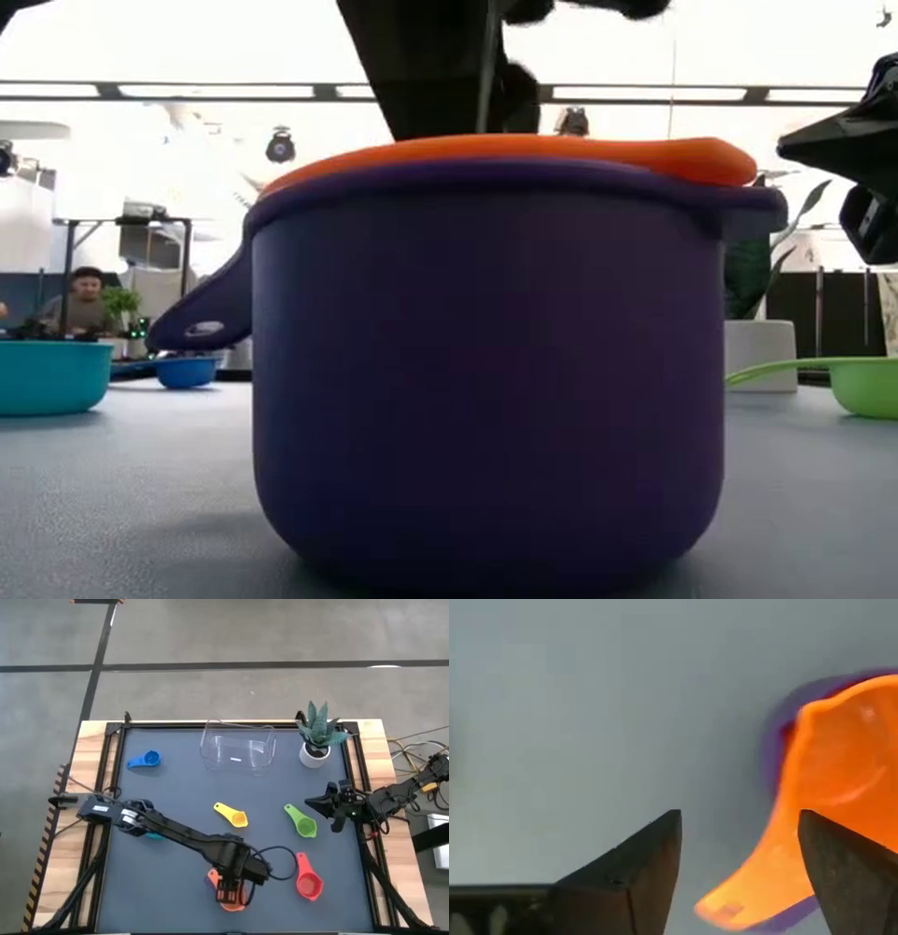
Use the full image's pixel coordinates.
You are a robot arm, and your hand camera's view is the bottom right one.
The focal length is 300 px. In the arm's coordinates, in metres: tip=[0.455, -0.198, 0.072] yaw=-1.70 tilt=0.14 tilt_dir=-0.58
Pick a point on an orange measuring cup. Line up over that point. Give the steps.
Orange measuring cup: pixel (879, 767)
Spot straight below the gripper: (723, 775)
Gap right in the image ≈ 0.087 m
Gap up in the image ≈ 0.006 m
Image right, in the arm's axes = (cos(yaw), sin(yaw)) = (cos(-1.70), sin(-1.70)) = (-0.129, -0.992)
Image up, in the arm's axes = (-sin(yaw), cos(yaw)) = (0.992, -0.129)
Move = gap right × image right + gap up × image up = 0.087 × (-0.129, -0.992) + 0.006 × (0.992, -0.129) = (-0.005, -0.087) m
Target = tip + move = (0.455, -0.198) + (-0.005, -0.087) = (0.450, -0.285) m
Distance to move = √((-0.005)² + (-0.087)²) = 0.087 m
Already lined up (within 0.02 m)? 0.087 ≥ 0.02, so no
